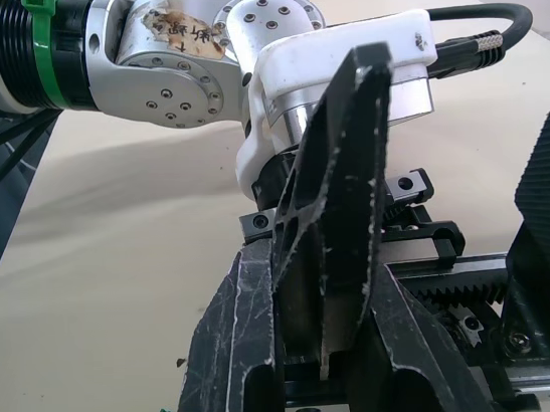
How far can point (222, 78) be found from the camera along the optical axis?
189 millimetres

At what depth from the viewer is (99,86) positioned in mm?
188

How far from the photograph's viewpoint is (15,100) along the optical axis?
0.634 feet

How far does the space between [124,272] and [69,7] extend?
0.13 m

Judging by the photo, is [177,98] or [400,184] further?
[177,98]

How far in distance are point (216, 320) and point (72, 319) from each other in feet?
0.52

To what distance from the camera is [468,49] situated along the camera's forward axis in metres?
0.12

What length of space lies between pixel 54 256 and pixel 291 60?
19.1 cm

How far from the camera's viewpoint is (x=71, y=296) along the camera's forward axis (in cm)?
20.1

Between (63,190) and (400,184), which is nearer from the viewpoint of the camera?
(400,184)

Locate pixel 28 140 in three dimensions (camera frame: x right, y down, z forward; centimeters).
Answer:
(-14.6, -3.9, 23.2)

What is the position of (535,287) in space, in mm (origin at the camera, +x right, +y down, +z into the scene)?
(60, 19, 88)

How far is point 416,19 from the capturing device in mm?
100

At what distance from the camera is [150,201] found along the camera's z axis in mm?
244

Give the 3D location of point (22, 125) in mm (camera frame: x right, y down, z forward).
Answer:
(-140, -45, 217)

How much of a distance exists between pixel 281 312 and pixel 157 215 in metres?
0.18

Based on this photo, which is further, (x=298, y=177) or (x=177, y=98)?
(x=177, y=98)

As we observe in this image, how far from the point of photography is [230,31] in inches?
7.26

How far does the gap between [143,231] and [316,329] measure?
0.18m

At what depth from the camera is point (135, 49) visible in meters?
0.18

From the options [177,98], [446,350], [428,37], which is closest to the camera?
[446,350]

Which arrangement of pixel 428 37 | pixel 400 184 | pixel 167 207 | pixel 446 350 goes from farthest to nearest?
pixel 167 207, pixel 400 184, pixel 428 37, pixel 446 350

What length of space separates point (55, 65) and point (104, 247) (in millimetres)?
98
